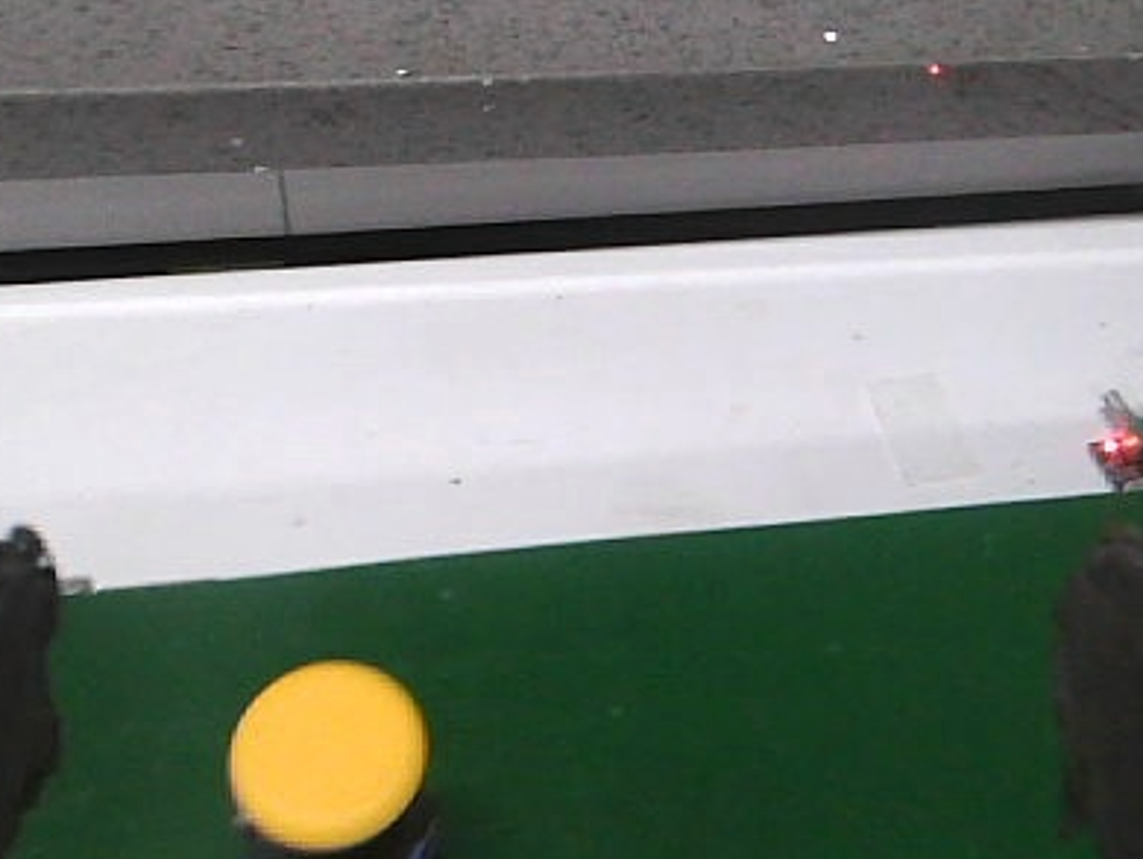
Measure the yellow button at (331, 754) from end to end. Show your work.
True size ≈ 3.7 cm
Edges: (230, 754), (426, 754)
Size in the image = 426 - 230 = 196 px
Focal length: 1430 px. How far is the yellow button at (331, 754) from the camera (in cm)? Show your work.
Depth = focal length · true size / size in the image = 1430 · 3.7 / 196 = 27.0 cm
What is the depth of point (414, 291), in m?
0.552
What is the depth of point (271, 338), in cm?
53.2
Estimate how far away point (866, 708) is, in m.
0.378
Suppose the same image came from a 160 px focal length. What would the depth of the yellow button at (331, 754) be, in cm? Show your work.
Depth = focal length · true size / size in the image = 160 · 3.7 / 196 = 3.0 cm
